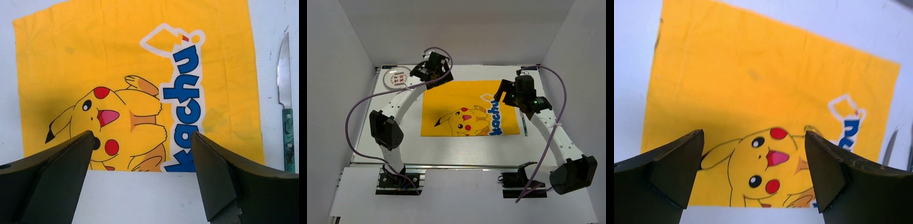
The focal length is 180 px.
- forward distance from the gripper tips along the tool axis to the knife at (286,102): 11.8 centimeters
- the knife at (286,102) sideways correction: right 22.4 centimeters
